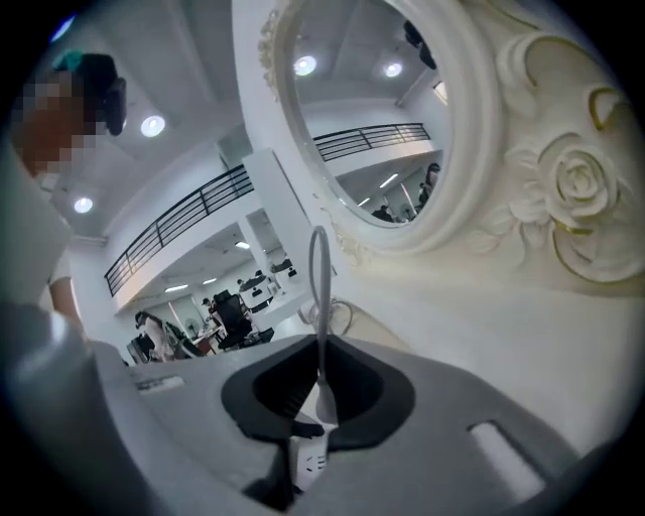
### Depth reading at the point at (230,298) in inches? Round it.
90

### If I'm looking through this camera, how far away is the point at (364,315) in inches? Round it.
16

### which one is more distant the point at (274,220) or the point at (441,265)
point at (274,220)

### Out of the point at (454,230) and the point at (362,332), which is closer in?
point at (454,230)

### how far away is the point at (343,304) from the camera in this shot
(Unit: inches) Round it.
18

### Compute the norm of the vector from the point at (230,298) to the point at (364,315). (Unit: inches) Round it.
102

### how far away is the point at (362,332) from the point at (274,220)
(Unit: inches) Round it.
37

